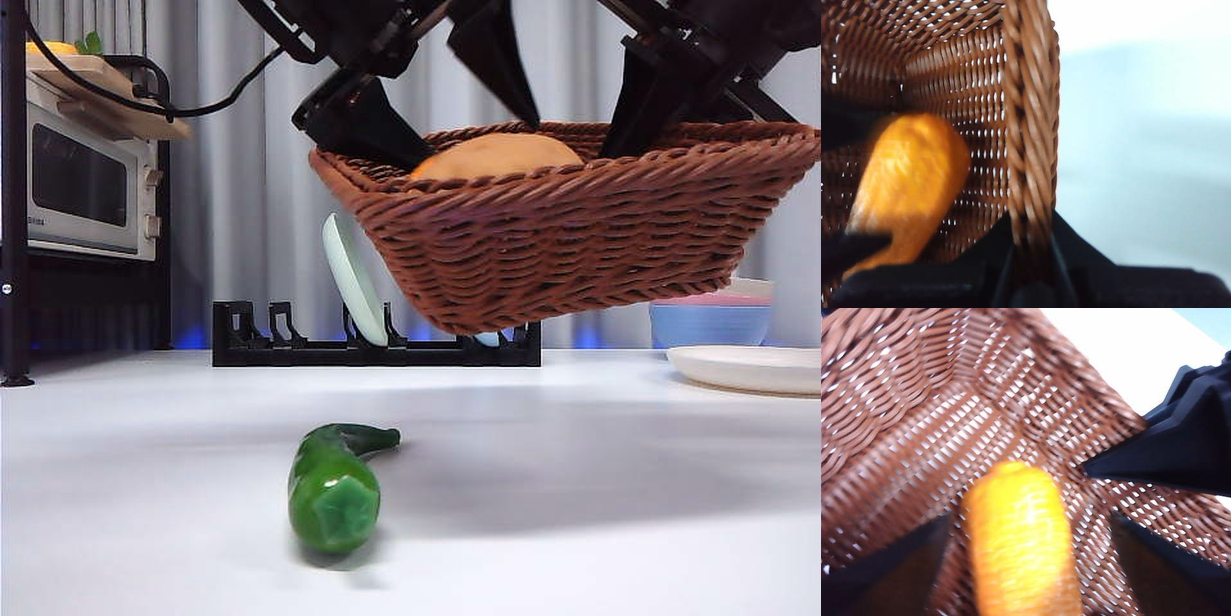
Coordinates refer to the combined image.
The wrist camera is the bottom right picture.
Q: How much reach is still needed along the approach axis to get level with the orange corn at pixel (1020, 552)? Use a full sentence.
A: Along where the gripper points, the separation between its tips and the orange corn at pixel (1020, 552) is 0.7 inches.
